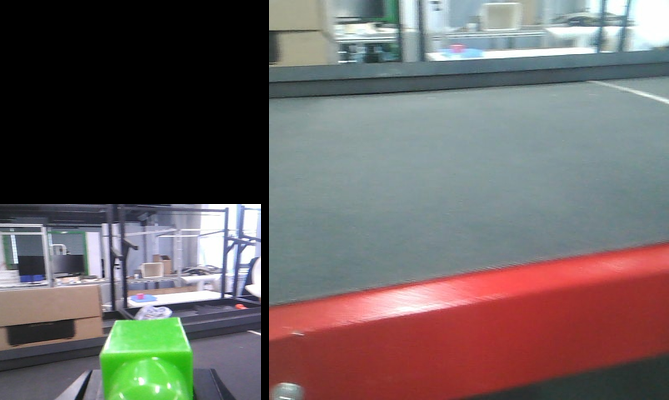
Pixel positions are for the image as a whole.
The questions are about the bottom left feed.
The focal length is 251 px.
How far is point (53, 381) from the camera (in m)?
0.823
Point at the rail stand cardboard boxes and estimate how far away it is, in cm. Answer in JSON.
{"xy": [45, 318], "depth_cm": 92.3}
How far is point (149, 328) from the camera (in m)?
0.116
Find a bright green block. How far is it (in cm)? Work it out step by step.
Position in the image: (146, 351)
Edges: (102, 383), (192, 381)
Size in pixels = √((192 - 102)² + (383 - 381)²) = 90 px
Physical size ≈ 3.3 cm
Distance = focal length × physical size / size in pixels = 251 × 3.3 / 90 = 9.2 cm
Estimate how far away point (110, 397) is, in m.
0.081
